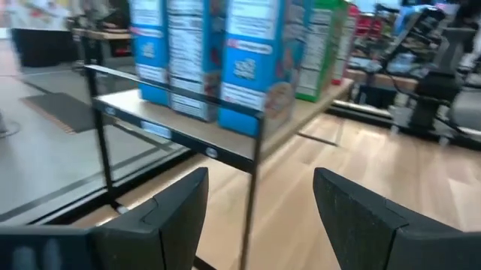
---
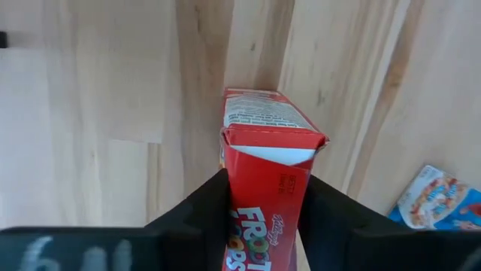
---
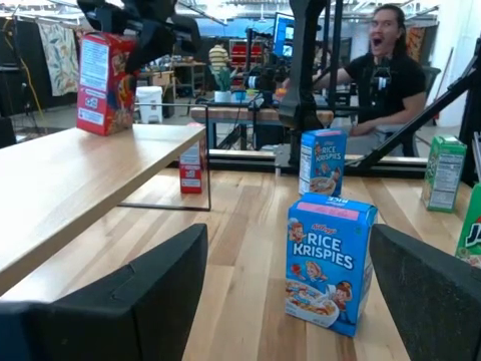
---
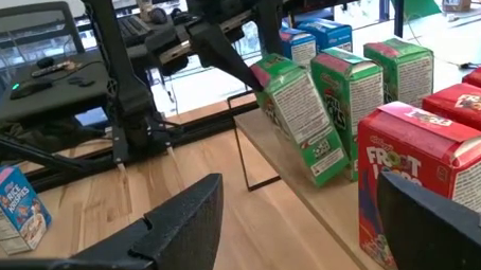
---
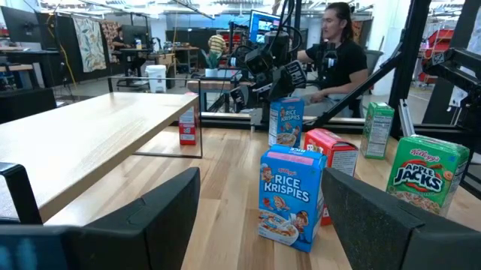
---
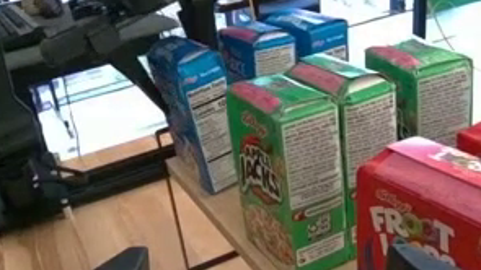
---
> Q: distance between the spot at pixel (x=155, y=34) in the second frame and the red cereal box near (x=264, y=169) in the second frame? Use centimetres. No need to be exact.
15
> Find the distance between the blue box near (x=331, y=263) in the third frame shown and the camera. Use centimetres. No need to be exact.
29
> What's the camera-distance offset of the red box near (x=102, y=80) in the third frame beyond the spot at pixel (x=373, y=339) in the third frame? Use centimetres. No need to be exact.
13
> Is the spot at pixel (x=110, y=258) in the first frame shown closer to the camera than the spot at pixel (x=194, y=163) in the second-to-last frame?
yep
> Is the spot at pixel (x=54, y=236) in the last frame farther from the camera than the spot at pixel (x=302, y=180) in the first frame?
yep
